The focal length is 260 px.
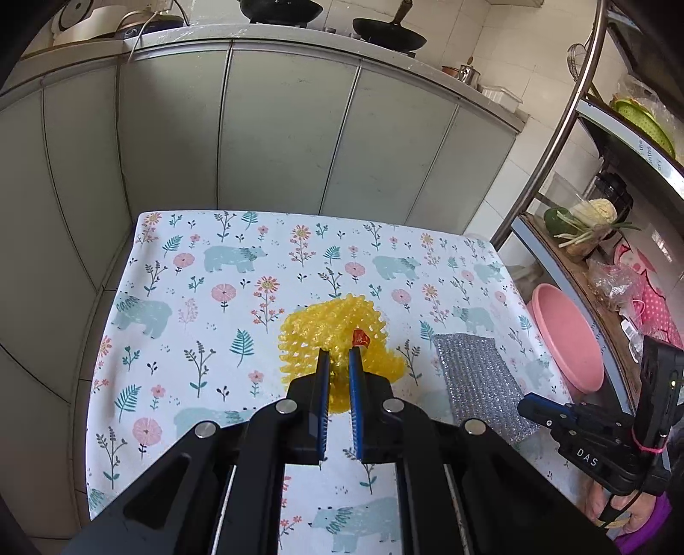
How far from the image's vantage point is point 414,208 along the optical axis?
3.546 feet

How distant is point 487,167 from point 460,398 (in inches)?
44.74

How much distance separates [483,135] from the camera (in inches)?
32.62

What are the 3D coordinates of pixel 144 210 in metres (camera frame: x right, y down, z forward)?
(-0.742, -0.304, 0.767)

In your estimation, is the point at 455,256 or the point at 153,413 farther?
the point at 455,256

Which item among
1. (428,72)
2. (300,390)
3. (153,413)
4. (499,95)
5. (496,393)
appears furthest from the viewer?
(499,95)

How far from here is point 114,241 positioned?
0.665m

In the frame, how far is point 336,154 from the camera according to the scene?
2.713 feet

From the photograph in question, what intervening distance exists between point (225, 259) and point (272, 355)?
0.113 metres

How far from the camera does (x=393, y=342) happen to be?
235 millimetres

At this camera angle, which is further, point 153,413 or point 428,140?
point 428,140

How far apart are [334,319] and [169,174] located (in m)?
0.909

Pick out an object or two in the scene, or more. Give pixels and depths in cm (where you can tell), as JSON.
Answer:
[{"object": "yellow net", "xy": [329, 328]}, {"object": "tabletop", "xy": [205, 324], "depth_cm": 19.5}]

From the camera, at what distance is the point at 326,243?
0.976 ft

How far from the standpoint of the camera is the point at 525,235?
54.4 cm

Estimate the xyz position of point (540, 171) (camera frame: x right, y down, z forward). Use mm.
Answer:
(503, -300, 469)

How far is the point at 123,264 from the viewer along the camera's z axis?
0.702 m

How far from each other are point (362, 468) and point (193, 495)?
14.6 centimetres
